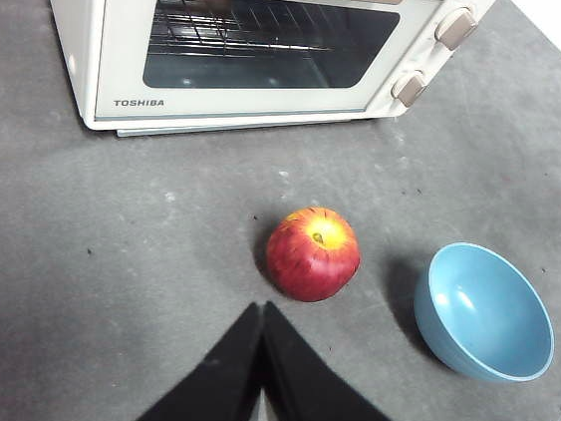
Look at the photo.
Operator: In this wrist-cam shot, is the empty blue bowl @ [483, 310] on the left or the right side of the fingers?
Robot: right
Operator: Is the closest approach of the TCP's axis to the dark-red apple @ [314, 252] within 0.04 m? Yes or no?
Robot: no
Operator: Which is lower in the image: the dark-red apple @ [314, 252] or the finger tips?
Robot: the finger tips
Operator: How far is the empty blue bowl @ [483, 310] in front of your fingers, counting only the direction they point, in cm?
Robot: ~26.0 cm
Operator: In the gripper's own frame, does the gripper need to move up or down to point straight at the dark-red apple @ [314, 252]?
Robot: down
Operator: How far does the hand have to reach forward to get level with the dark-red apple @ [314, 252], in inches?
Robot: ~7.9 in
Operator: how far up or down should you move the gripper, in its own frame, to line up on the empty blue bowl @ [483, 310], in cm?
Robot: 17.1 cm down
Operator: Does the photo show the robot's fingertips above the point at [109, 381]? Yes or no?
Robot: yes
